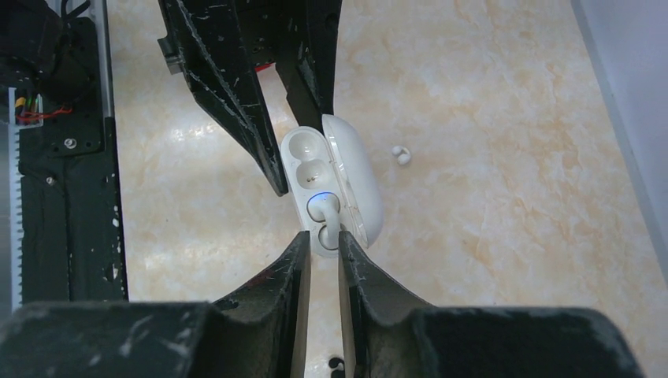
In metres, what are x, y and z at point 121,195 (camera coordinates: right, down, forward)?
(-0.278, 0.006, 0.442)

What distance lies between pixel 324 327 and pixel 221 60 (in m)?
0.367

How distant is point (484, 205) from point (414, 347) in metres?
0.477

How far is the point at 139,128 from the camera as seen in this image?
0.459 metres

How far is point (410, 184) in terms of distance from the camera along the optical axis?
467mm

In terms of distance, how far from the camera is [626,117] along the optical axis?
0.503m

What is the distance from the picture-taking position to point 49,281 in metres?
0.412

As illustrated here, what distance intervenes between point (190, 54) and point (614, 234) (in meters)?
0.569

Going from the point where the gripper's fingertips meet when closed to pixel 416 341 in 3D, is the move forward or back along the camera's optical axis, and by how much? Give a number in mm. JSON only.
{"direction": "back", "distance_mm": 115}

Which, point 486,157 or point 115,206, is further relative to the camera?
point 486,157

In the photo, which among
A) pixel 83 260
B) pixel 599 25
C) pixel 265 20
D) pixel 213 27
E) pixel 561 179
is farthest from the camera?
pixel 599 25

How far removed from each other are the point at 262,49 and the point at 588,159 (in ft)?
1.667

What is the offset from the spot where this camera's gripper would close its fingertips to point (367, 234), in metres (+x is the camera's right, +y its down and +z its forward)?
(0.019, -0.002, 0.000)

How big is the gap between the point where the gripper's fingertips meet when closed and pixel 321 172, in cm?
3.4

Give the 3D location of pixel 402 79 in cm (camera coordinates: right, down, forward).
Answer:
(10.0, -16.3, 49.4)

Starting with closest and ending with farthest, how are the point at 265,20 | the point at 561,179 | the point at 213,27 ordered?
the point at 213,27 → the point at 265,20 → the point at 561,179

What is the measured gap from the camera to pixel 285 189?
18.2 cm

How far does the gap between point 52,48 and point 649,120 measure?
767 mm

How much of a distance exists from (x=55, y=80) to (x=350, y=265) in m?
0.486

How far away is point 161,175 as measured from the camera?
17.71 inches

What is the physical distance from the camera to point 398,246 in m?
0.451

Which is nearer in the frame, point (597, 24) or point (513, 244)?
point (513, 244)

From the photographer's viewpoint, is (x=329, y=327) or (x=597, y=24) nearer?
(x=329, y=327)

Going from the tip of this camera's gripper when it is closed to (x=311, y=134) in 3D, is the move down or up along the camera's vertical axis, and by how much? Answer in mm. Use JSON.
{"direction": "up", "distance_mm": 49}

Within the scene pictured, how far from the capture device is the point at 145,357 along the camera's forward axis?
0.100 ft

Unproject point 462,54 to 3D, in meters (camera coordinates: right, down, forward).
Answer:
(0.191, -0.205, 0.507)

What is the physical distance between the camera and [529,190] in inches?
18.71
